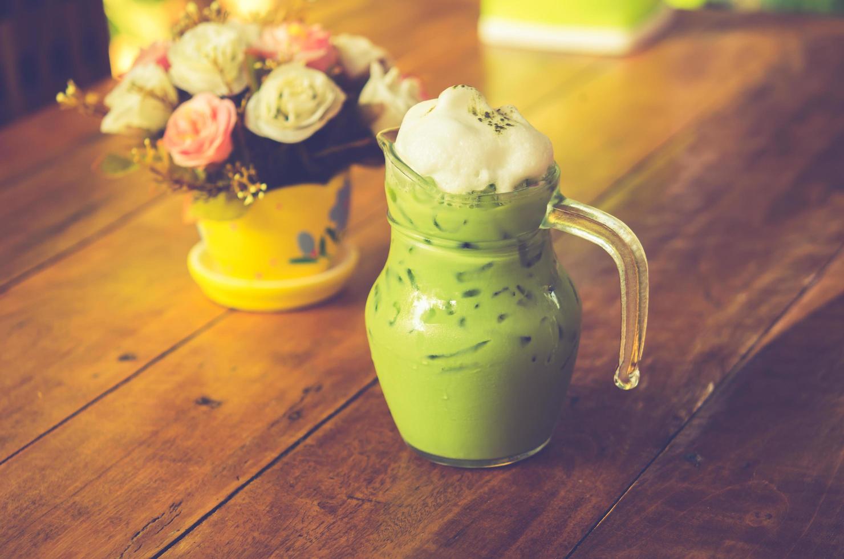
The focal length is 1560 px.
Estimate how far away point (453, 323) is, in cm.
71.9
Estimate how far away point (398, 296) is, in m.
0.734
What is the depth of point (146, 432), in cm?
79.0
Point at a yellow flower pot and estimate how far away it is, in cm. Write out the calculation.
Pixel: (278, 249)
Opposite edges: (198, 283), (347, 219)
Apparent size = √((347 - 198)² + (283 - 219)²) = 162 px
Actual size ≈ 9.3 cm
Depth = focal length × actual size / apparent size = 1560 × 9.3 / 162 = 89.6 cm
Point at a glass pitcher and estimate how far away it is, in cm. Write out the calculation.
Pixel: (487, 315)
Opposite edges: (464, 464), (504, 193)
Apparent size = √((504 - 464)² + (464 - 193)²) = 274 px
Actual size ≈ 12.7 cm
Depth = focal length × actual size / apparent size = 1560 × 12.7 / 274 = 72.3 cm
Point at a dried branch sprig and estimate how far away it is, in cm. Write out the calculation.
Pixel: (199, 177)
Opposite edges: (132, 158), (263, 191)
Apparent size = √((263 - 132)² + (191 - 158)²) = 135 px
Actual size ≈ 7.5 cm
Depth = focal length × actual size / apparent size = 1560 × 7.5 / 135 = 86.7 cm
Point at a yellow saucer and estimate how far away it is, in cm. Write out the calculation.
Pixel: (270, 288)
Opposite edges: (198, 283), (344, 283)
Apparent size = 344 - 198 = 146 px
Actual size ≈ 8.5 cm
Depth = focal length × actual size / apparent size = 1560 × 8.5 / 146 = 90.8 cm
